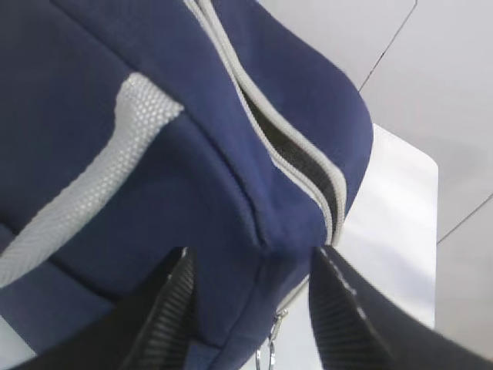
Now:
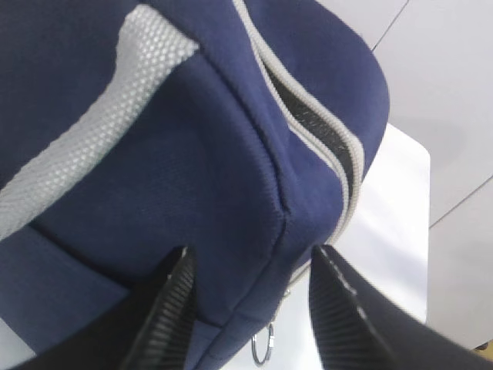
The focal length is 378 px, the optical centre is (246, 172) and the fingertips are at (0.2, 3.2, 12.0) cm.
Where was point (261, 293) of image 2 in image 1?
[251, 317]
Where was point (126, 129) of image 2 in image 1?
[124, 179]
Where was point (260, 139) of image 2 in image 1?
[239, 185]
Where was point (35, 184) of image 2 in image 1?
[49, 227]
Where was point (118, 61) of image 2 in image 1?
[116, 121]
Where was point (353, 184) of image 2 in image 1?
[336, 212]
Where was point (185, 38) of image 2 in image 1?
[171, 101]
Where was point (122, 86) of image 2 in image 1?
[120, 144]
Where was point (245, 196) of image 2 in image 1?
[228, 233]
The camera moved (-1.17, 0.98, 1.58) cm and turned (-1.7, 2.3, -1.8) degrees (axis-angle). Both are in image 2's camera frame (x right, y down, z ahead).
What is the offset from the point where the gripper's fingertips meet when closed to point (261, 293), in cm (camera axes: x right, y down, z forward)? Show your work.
In image 1: (251, 317)
Lens distortion: small
With the camera's turn undone = (251, 317) rotated by (1.7, -2.3, 1.8) degrees = (232, 304)
Parallax in x = 232 - 261 = -29 px
Pixels from centre = 232 - 246 = -14 px
Depth = (focal length · move right - pixels from centre · move ahead) / parallax = (378 · (-1.17) - (-14) · 1.58) / (-29) = (-442.26 - (-22.12)) / (-29) = -420.14 / (-29) = 14.5 cm
Right of the camera = (x - centre x) · depth / focal length = (261 - 246) · 14.5 / 378 = 0.6 cm
Down from the camera = (y - centre y) · depth / focal length = (293 - 172) · 14.5 / 378 = 4.6 cm
From the fingertips = (right, down, depth) - fingertips = (0.6, 4.6, 14.5) - (0.2, 3.2, 12.0) = (0.4, 1.4, 2.5) cm
Would the fingertips close on that exact spot? no
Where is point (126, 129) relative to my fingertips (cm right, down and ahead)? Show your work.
In image 1: (124, 179)
Lens distortion: small
With the camera's turn undone = (124, 179) rotated by (1.7, -2.3, 1.8) degrees = (107, 164)
Parallax in y = 164 - 129 = 35 px
Pixels from centre = 164 - 172 = -8 px
Depth = (focal length · move down - pixels from centre · move ahead) / parallax = (378 · 0.98 - (-8) · 1.58) / 35 = (370.44 - (-12.64)) / 35 = 383.08 / 35 = 10.9 cm
Right of the camera = (x - centre x) · depth / focal length = (126 - 246) · 10.9 / 378 = -3.5 cm
Down from the camera = (y - centre y) · depth / focal length = (129 - 172) · 10.9 / 378 = -1.2 cm
From the fingertips = (right, down, depth) - fingertips = (-3.5, -1.2, 10.9) - (0.2, 3.2, 12.0) = (-3.7, -4.4, -1.1) cm
Would the fingertips close on that exact spot? no
